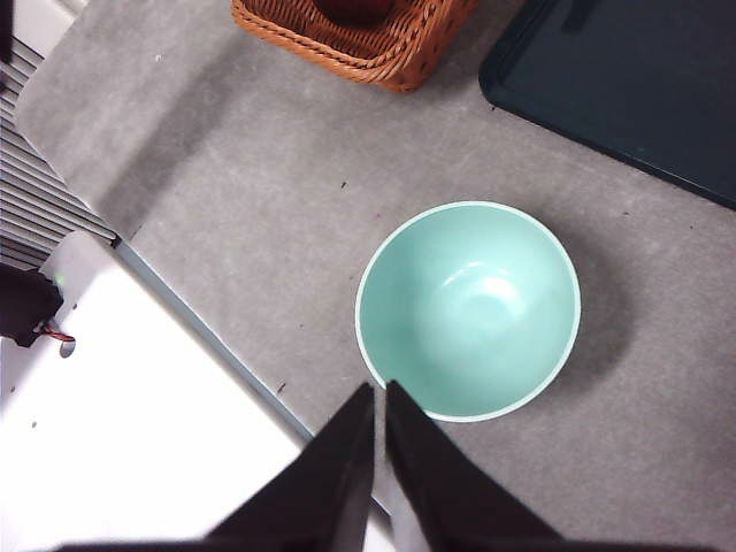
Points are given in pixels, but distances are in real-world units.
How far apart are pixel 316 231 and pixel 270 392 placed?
0.407ft

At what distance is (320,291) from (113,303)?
206 millimetres

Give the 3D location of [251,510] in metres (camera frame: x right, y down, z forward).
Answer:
(-0.018, 0.033, 0.073)

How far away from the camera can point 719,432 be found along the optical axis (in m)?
0.258

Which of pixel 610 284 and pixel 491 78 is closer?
pixel 610 284

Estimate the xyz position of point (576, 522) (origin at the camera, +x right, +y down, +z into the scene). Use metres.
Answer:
(0.104, 0.129, 0.271)

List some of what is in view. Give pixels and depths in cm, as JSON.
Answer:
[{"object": "dark flat tray", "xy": [644, 81], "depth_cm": 32.5}, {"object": "teal bowl", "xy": [468, 312], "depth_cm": 32.6}]

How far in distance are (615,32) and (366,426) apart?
1.141 ft

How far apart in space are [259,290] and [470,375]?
180mm

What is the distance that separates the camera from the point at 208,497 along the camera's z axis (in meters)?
0.359

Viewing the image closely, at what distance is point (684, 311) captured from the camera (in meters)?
0.281

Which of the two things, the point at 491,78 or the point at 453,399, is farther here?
the point at 491,78

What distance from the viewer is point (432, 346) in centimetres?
32.4

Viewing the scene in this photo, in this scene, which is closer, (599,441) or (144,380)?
(599,441)

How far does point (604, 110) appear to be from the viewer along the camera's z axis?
330mm

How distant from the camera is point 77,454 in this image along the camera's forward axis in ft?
1.372

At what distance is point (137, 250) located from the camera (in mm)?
467

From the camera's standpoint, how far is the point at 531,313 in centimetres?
30.6
